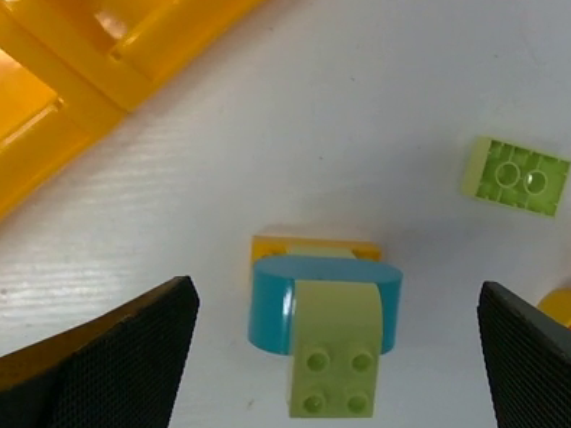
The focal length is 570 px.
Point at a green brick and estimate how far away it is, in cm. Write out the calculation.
Pixel: (516, 175)
Edge pixels: (468, 163), (563, 190)
Size in the image = √((563 - 468)² + (190 - 163)²) = 99 px
True size ≈ 5.1 cm
Distance from the camera = focal length · true size / size in the image = 570 · 5.1 / 99 = 29.4 cm
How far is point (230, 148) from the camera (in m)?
0.278
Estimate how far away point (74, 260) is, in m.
0.275
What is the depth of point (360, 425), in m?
0.316
